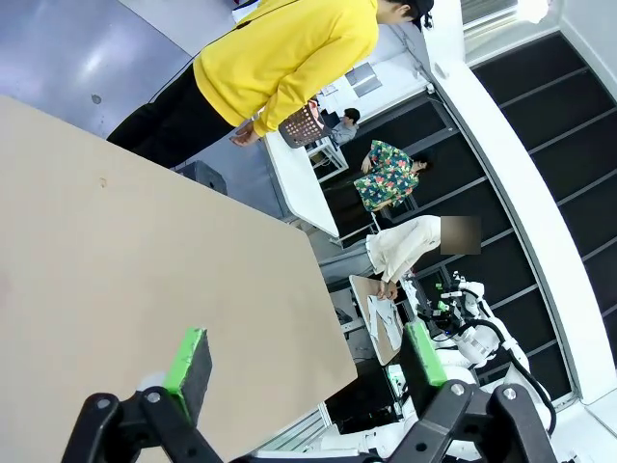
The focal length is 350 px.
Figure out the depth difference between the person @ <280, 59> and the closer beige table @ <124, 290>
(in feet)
1.8

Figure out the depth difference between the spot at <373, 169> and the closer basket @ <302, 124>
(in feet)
5.2

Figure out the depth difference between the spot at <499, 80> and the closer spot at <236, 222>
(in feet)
11.3

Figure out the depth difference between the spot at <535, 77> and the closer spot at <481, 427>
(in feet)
13.1

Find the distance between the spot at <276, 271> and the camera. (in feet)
3.2

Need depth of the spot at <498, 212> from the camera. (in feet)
14.6

